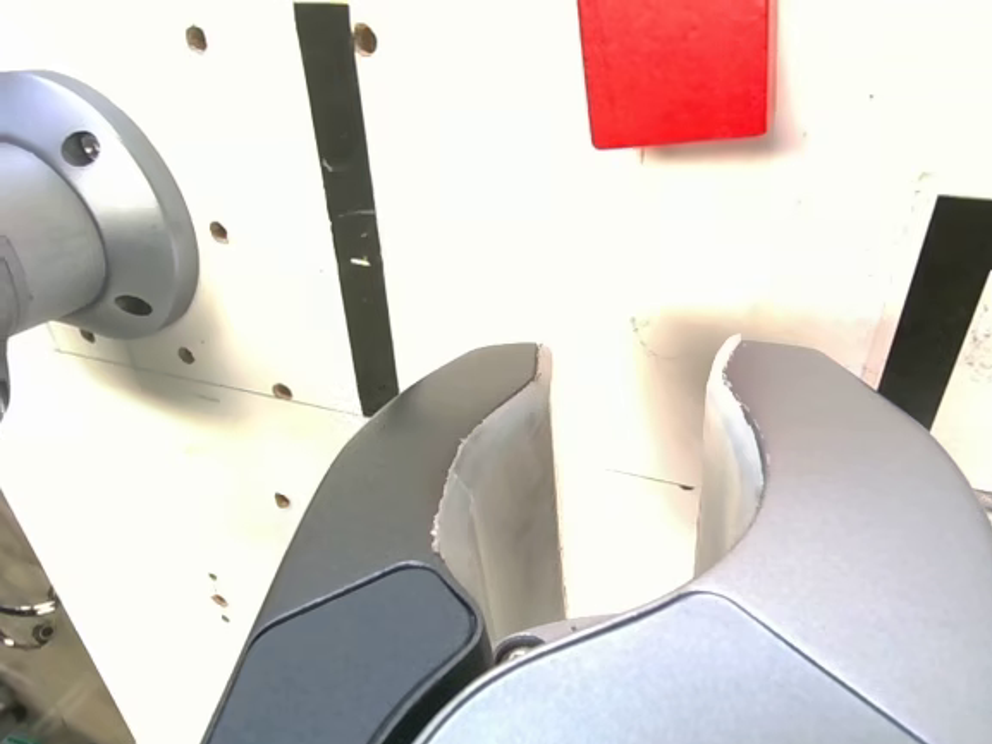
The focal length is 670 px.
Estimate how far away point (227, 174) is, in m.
0.244
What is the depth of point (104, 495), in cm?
38.3
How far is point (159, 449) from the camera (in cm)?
34.4
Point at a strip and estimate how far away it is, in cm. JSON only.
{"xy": [353, 225], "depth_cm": 23.8}
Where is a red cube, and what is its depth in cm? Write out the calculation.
Pixel: (673, 71)
Endpoints: (585, 75), (774, 75)
Apparent span = 774 - 585 = 189 px
Actual span: about 4.1 cm
Distance = focal length * actual span / apparent span = 670 * 4.1 / 189 = 14.5 cm
